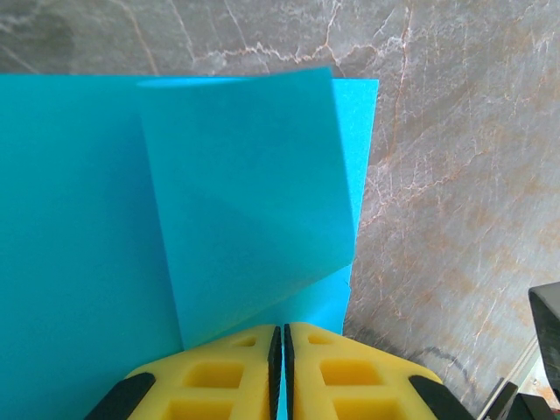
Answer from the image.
| viewer distance to pixel (289, 281) | 0.086 m |
| the paper at (79, 219)-the stone-patterned table at (455, 175) closer to camera | The paper |
| pixel (377, 168) camera depth | 0.104 m |
| foreground pick, pixel (298, 147) vs pixel (447, 180) | Pixel (298, 147) |
| pixel (303, 68) distance from viewpoint | 0.075 m |
| real distance pixel (377, 168) to the stone-patterned table at (455, 175) | 0.060 m |
